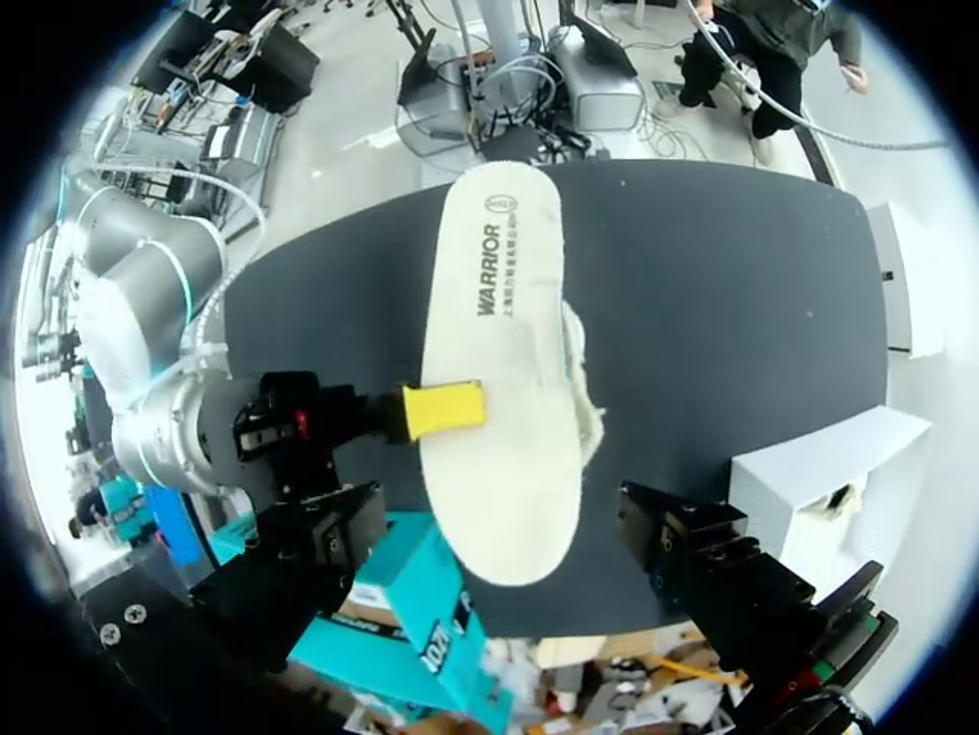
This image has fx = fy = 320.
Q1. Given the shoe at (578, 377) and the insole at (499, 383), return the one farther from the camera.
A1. the shoe

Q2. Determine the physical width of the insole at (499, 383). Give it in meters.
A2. 0.074 m

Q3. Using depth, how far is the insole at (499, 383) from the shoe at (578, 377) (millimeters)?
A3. 138 mm

